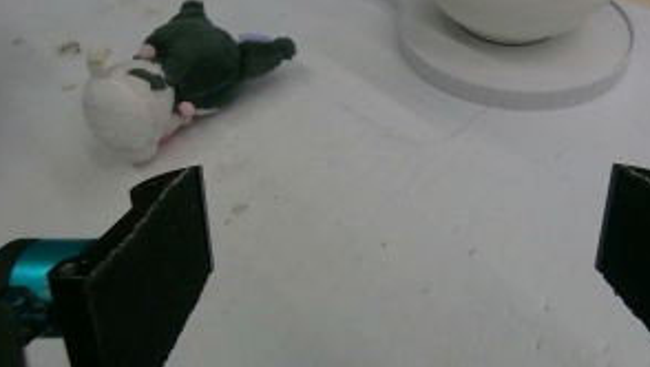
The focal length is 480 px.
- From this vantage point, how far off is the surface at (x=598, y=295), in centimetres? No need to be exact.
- 21 cm
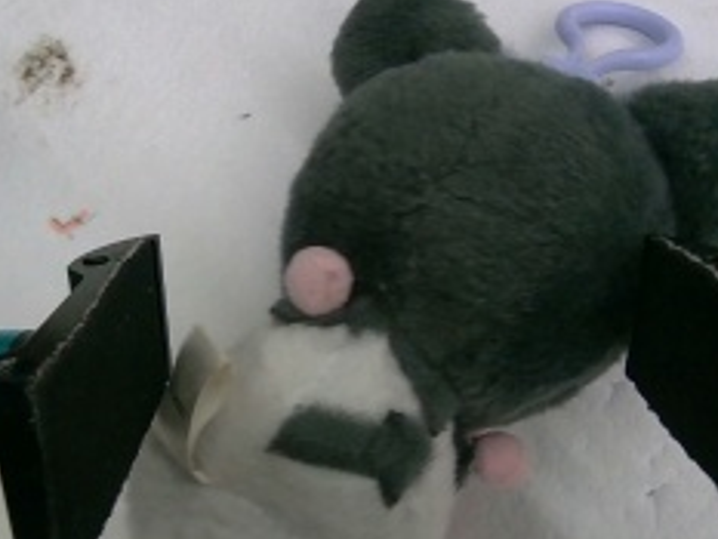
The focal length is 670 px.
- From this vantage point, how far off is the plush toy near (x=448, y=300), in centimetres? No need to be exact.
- 8 cm
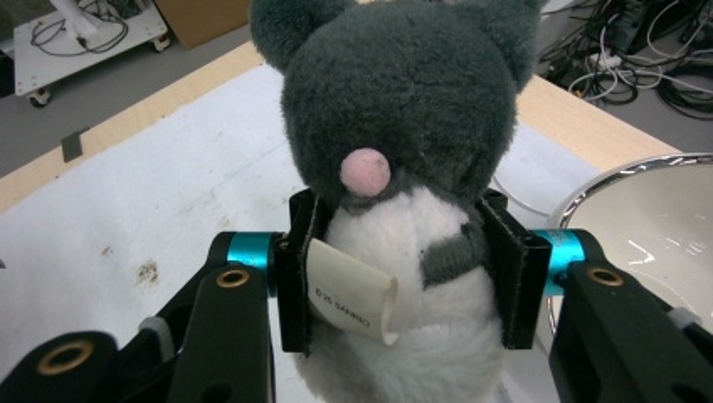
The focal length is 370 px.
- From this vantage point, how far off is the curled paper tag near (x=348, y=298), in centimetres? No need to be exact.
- 7 cm
